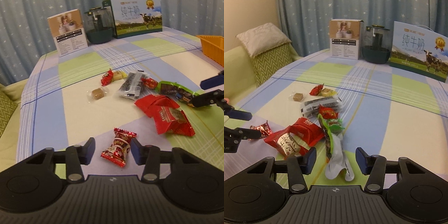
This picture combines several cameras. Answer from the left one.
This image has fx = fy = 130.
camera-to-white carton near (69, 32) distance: 0.43 m
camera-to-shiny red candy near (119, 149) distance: 0.16 m
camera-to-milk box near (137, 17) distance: 0.48 m
